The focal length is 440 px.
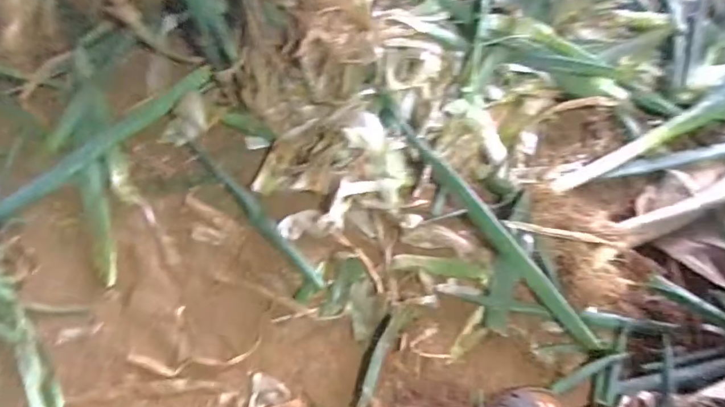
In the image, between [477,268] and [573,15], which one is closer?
[477,268]

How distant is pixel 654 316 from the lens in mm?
759

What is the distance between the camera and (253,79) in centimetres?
82.2

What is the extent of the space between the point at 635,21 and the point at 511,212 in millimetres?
509

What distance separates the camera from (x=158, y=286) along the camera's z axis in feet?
2.285

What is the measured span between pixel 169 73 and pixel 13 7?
261 mm

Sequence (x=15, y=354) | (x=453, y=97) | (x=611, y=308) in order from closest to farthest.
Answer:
(x=15, y=354)
(x=611, y=308)
(x=453, y=97)

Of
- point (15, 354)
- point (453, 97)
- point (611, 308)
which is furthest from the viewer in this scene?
point (453, 97)

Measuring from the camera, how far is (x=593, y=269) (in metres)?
0.741

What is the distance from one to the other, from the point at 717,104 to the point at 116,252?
3.695 ft

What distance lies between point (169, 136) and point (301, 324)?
0.420 metres

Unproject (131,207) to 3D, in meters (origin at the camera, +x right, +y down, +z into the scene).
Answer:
(-0.390, 0.007, 0.734)

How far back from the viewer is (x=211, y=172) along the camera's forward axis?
0.779 metres

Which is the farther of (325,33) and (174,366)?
(325,33)

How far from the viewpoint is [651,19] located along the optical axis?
0.917m

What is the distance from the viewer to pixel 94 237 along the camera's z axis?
0.715 m

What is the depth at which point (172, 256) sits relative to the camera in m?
0.720

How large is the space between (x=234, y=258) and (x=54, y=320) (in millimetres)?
278

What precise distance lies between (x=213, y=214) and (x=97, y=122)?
27.9 cm

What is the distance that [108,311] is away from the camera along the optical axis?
2.186ft

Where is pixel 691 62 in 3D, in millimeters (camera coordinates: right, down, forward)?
(658, -282, 916)

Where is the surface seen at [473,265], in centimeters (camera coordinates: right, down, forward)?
(18.7, 10.4, 74.9)

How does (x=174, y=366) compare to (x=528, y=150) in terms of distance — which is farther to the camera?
(x=528, y=150)
